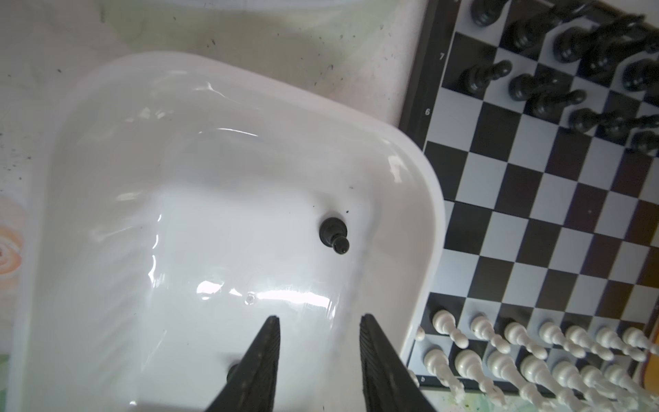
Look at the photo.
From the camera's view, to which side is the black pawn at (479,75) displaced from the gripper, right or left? Right
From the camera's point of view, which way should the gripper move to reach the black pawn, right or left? Right
